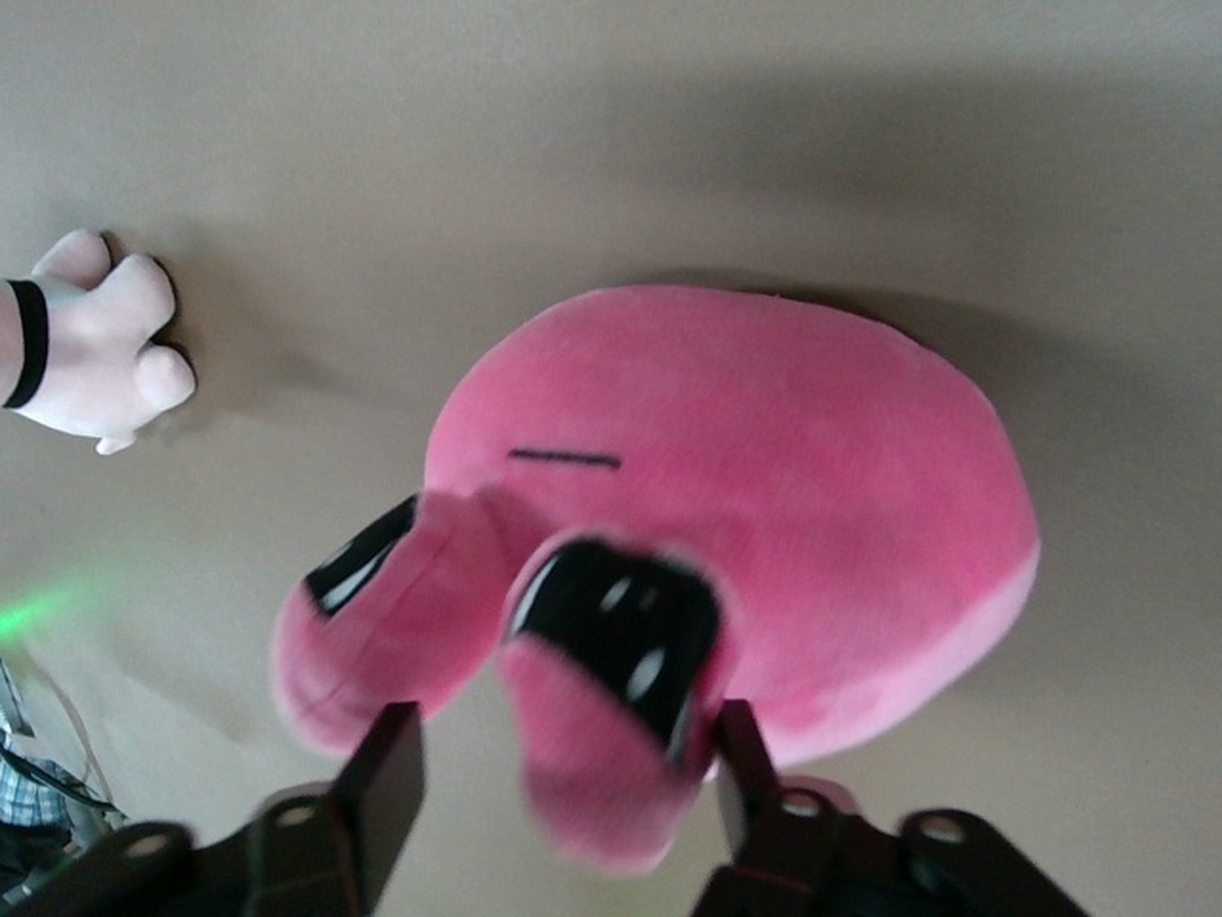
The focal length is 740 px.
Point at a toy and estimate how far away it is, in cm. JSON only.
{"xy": [697, 497], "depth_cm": 15.8}
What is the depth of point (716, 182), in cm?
25.9
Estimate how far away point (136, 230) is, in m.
0.437
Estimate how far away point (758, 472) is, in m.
0.161
